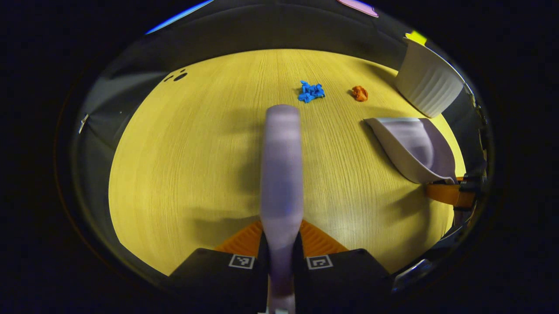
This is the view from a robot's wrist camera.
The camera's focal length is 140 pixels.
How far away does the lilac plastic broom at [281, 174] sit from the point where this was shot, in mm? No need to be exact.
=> 110mm.
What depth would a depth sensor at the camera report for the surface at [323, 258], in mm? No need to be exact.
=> 63mm.
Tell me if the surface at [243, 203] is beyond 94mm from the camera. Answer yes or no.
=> Yes.
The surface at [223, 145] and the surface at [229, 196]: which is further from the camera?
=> The surface at [223, 145].
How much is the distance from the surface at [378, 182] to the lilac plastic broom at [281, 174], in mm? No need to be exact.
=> 147mm.
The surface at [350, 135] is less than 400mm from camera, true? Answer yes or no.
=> Yes.
